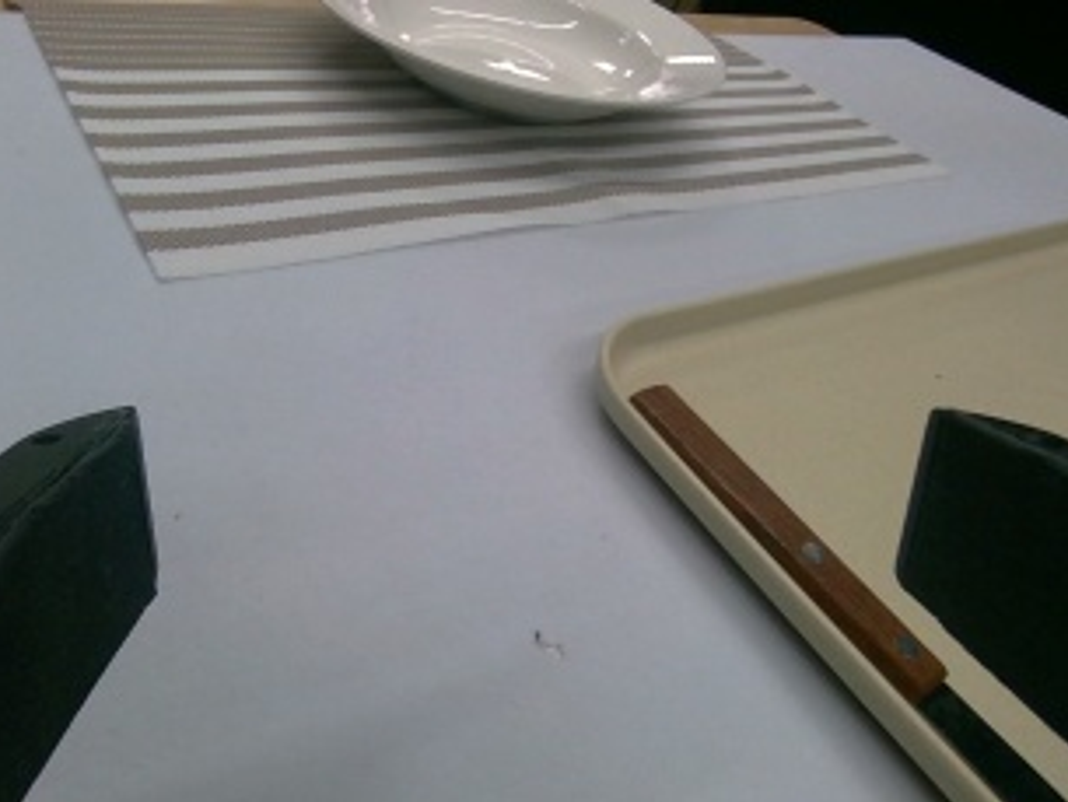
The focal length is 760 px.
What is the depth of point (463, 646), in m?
0.163
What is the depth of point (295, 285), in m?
0.241
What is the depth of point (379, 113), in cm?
34.0
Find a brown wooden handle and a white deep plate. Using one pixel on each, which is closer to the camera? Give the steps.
Brown wooden handle: at (835, 586), depth ≈ 17.6 cm
White deep plate: at (541, 61), depth ≈ 41.0 cm
Comparison: 17.6 < 41.0
Closer to the camera: brown wooden handle
